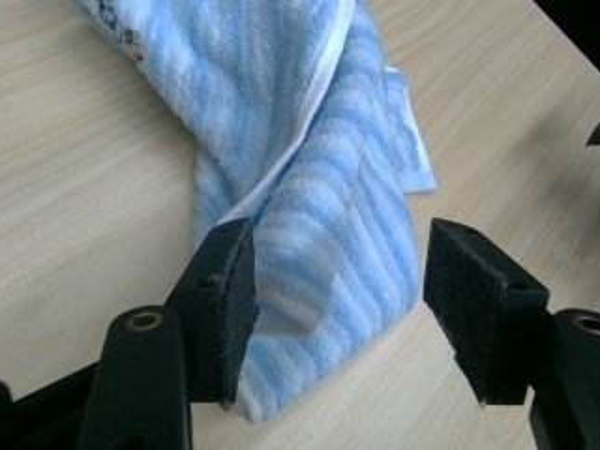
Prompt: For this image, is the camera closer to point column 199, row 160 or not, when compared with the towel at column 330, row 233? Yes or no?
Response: no

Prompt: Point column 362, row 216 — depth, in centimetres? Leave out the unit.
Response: 17.0

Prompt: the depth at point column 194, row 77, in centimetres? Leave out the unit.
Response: 16.7

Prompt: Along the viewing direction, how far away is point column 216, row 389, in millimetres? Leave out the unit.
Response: 73

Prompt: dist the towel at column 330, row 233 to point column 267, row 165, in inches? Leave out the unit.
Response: 2.1

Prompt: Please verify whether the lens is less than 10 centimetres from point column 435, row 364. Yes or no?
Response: no

